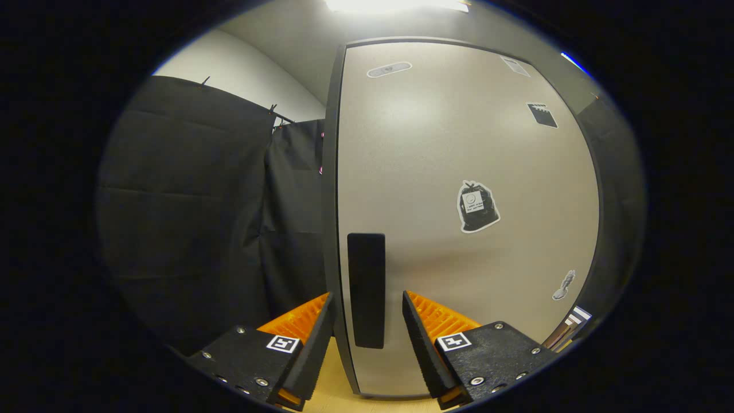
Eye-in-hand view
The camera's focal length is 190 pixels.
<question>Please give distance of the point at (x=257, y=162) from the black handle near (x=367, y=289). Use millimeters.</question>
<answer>1054 millimeters.</answer>
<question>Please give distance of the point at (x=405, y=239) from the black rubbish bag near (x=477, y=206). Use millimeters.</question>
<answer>74 millimeters.</answer>
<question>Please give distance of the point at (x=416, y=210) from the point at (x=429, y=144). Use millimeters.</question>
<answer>74 millimeters.</answer>
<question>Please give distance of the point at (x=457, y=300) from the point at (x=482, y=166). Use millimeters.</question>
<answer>149 millimeters.</answer>
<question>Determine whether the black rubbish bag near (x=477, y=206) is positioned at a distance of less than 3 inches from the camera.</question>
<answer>No.</answer>
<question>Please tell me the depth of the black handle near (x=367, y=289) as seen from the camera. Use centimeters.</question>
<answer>15.2 centimeters.</answer>
